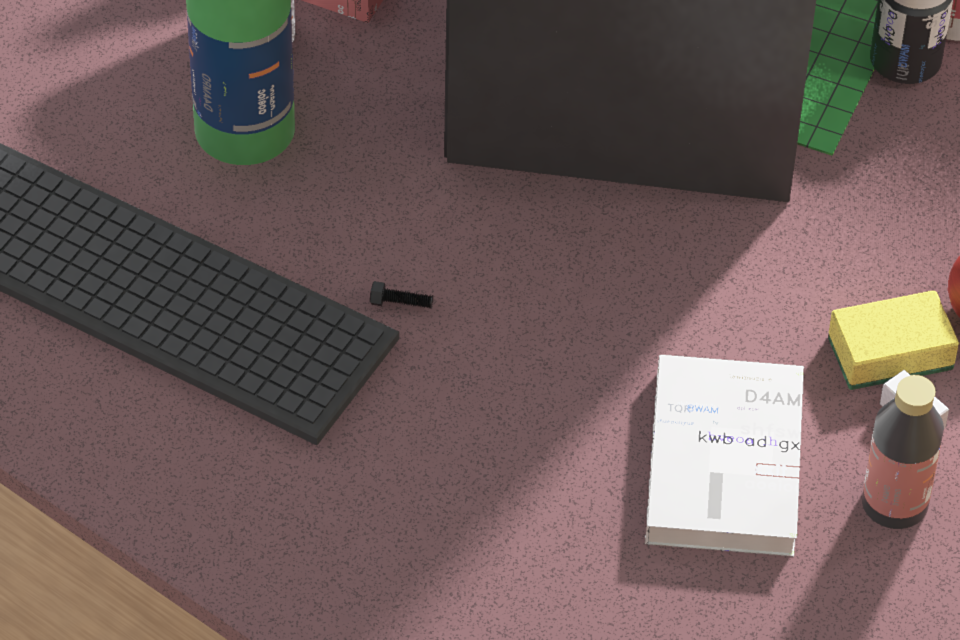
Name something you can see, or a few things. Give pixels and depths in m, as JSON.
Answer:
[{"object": "bottle", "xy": [903, 456], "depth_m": 2.798}, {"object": "sponge", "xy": [892, 339], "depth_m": 2.949}]

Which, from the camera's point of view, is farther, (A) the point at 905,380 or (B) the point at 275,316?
(B) the point at 275,316

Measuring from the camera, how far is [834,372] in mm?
2972

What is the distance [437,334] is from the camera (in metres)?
2.989

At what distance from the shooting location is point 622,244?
3.055 m

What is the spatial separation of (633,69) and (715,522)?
1.312ft

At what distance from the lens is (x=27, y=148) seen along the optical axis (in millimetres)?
3110

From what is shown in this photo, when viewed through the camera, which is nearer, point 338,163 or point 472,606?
point 472,606

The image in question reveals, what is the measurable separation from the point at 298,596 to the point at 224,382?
21.3cm

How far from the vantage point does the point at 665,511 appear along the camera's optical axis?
2.848 meters

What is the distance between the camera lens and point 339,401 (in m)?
2.926

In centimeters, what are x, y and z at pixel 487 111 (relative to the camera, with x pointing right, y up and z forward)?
(0.6, 17.8, 304.7)

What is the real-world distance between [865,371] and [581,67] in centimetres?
34.7

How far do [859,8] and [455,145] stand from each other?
41.3 cm

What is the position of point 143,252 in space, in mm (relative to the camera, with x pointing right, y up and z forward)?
(-284, 57, 3017)

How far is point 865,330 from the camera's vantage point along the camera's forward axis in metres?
2.955

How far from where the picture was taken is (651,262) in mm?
3043
